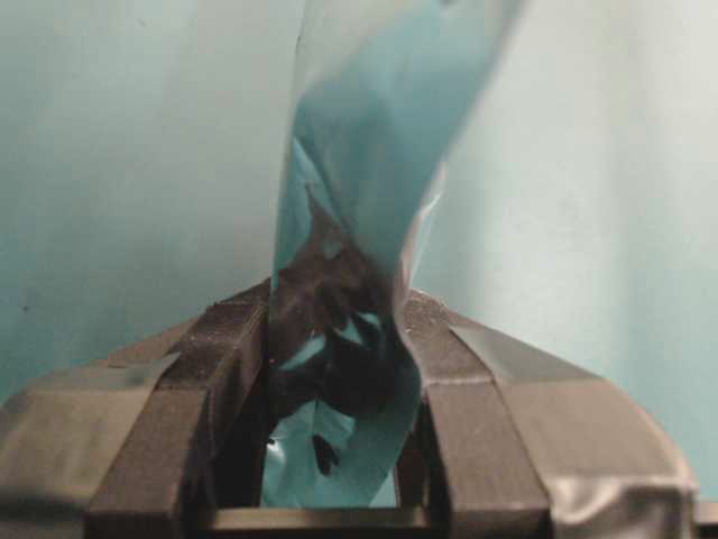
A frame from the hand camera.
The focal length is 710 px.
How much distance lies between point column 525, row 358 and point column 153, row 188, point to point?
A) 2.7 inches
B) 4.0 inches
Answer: B)
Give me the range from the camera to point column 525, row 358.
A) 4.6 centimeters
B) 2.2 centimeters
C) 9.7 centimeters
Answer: C)
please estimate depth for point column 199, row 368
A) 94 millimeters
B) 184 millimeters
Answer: A)
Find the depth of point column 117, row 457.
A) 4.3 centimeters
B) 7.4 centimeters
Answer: B)
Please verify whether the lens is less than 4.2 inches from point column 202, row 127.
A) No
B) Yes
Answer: A)
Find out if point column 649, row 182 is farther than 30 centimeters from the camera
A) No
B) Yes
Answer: A)
